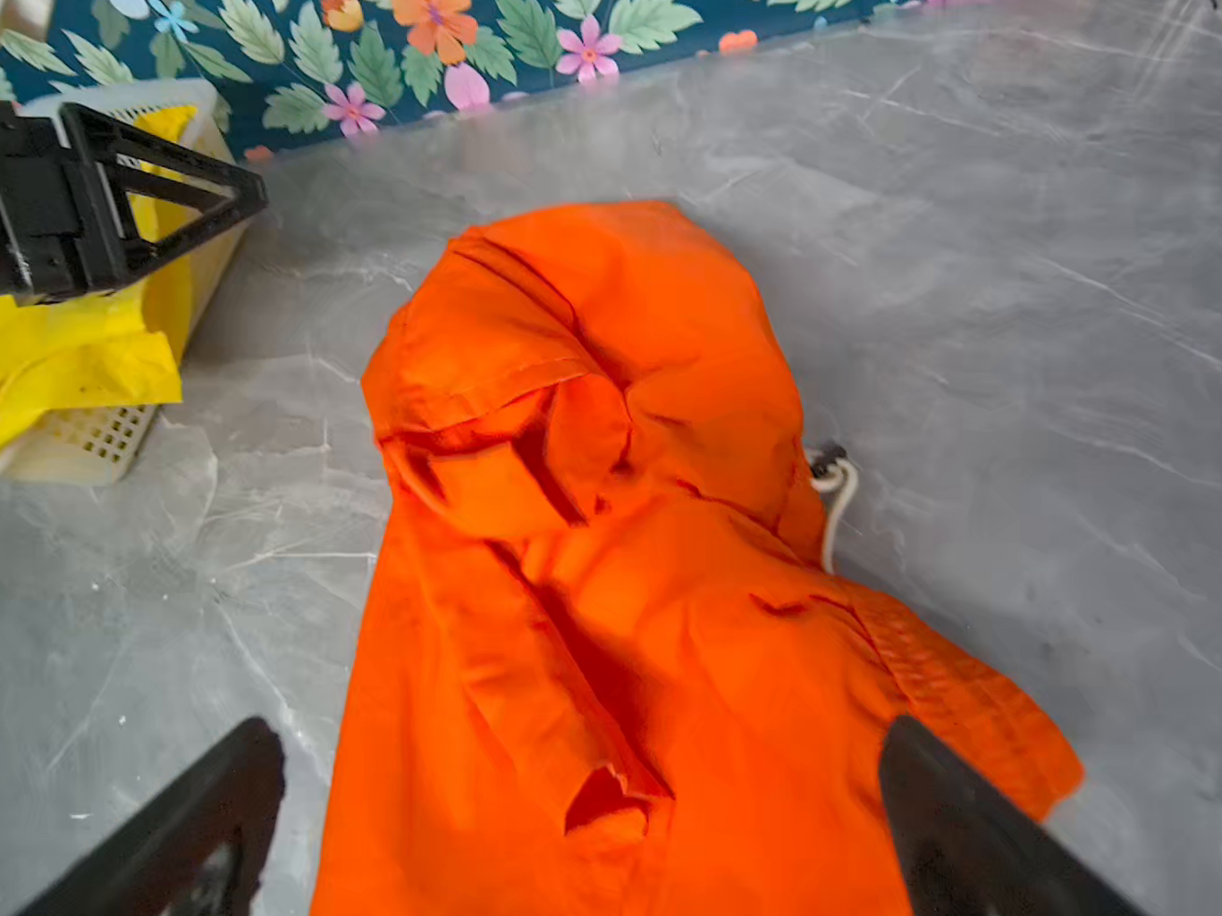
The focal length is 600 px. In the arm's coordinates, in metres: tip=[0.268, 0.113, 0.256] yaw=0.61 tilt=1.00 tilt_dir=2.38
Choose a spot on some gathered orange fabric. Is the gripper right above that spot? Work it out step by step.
Gathered orange fabric: pixel (626, 692)
Going straight down, the gripper lands at: (708, 753)
Offset right in the picture ≈ -0.037 m
Offset up in the picture ≈ 0.025 m
Picture right, in the arm's axes = (cos(yaw), sin(yaw)) = (cos(0.61), sin(0.61)) = (0.820, 0.573)
Picture up, in the arm's axes = (-sin(yaw), cos(yaw)) = (-0.573, 0.820)
Move = offset right * picture right + offset up * picture up = -0.037 * (0.820, 0.573) + 0.025 * (-0.573, 0.820) = (-0.045, -0.001) m
Goal = tip + move = (0.268, 0.113) + (-0.045, -0.001) = (0.223, 0.112) m
Length of the move = sqrt((-0.045)^2 + (-0.001)^2) = 0.045 m
Lined up (within 0.02 m)? 0.045 >= 0.02, so no
